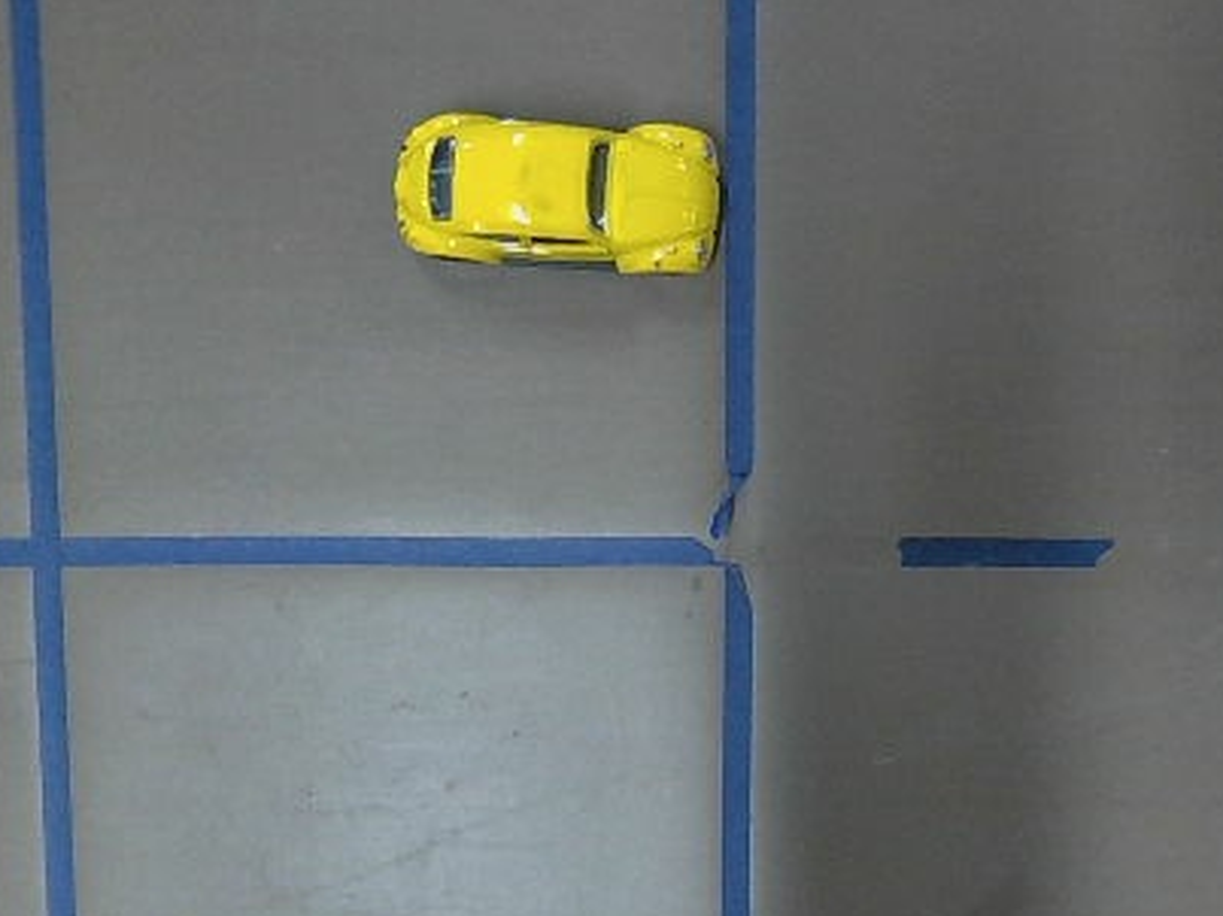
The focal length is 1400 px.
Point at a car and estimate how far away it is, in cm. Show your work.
Pixel: (493, 189)
Edges: (395, 184), (716, 200)
Size in pixels = √((716 − 395)² + (200 − 184)²) = 321 px
Actual size ≈ 10.5 cm
Distance = focal length × actual size ÷ size in pixels = 1400 × 10.5 ÷ 321 = 45.8 cm
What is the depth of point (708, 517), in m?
0.493
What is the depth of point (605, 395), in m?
0.488
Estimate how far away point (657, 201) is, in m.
0.453
